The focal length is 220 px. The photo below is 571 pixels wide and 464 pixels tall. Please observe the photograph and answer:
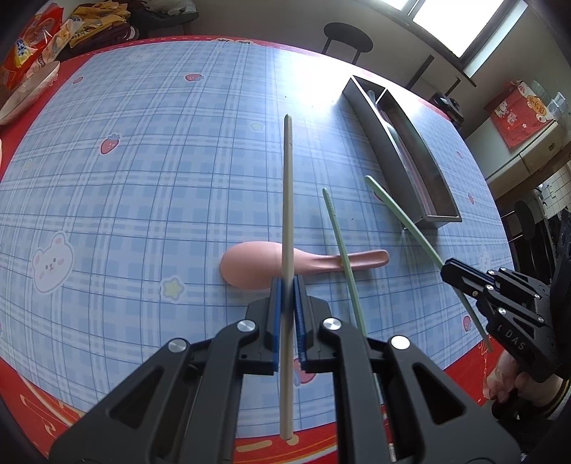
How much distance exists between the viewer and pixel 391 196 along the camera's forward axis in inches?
10.02

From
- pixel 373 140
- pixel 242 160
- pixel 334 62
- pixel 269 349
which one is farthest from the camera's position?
pixel 334 62

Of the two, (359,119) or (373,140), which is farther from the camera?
(359,119)

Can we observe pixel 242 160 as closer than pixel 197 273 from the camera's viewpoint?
No

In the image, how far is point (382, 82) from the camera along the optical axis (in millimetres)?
442

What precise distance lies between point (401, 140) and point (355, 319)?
306 mm

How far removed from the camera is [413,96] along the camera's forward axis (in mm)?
487

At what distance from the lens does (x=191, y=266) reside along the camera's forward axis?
0.159 metres

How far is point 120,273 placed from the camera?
13.7 cm

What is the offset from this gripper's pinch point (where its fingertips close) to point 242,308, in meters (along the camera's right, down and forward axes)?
(-0.032, 0.025, 0.027)

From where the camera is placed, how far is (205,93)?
239 millimetres

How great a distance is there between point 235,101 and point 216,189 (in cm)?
14.2

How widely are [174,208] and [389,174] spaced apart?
249 mm

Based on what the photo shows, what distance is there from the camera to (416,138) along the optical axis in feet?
0.944

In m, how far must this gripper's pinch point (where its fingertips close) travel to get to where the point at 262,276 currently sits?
0.031

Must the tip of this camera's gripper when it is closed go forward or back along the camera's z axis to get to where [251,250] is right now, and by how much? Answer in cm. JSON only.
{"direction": "forward", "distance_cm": 3.3}

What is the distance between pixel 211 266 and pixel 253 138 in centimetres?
14.6

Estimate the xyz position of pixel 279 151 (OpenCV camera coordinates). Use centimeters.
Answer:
(-0.6, -8.5, 23.0)

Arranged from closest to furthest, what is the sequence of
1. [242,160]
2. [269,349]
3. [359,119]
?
1. [269,349]
2. [242,160]
3. [359,119]

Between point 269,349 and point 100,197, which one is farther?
point 100,197

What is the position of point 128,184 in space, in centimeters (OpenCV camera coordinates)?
(-14.8, -4.3, 16.6)

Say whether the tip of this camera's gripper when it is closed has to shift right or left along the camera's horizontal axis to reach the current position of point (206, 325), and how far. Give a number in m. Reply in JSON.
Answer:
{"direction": "left", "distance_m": 0.059}

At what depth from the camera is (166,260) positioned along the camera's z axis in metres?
0.154

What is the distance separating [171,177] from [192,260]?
3.26 inches

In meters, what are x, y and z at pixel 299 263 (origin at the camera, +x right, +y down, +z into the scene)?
(0.011, 0.026, 0.168)

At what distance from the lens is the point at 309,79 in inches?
12.74

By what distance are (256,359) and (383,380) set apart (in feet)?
0.156
